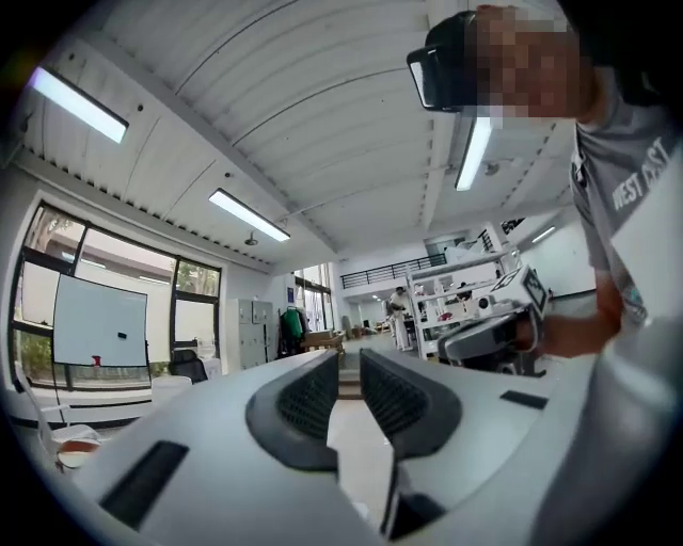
What's the depth to the spot at (280, 199)?
(A) 0.93 m
(B) 1.82 m
(C) 0.24 m
(D) 0.47 m
=> B
How far from the camera would you say the spot at (401, 236) is?
(A) 1.83 m
(B) 3.16 m
=> B
Between the spot at (315, 245) and the spot at (350, 225), which is nearer the lens?
(A) the spot at (350, 225)
(B) the spot at (315, 245)
=> A
Quick one: depth of the spot at (483, 285)?
(A) 3.50 m
(B) 2.11 m
=> B
What's the camera depth reading for the spot at (288, 204)?
(A) 0.96 m
(B) 4.15 m
(C) 2.00 m
=> C
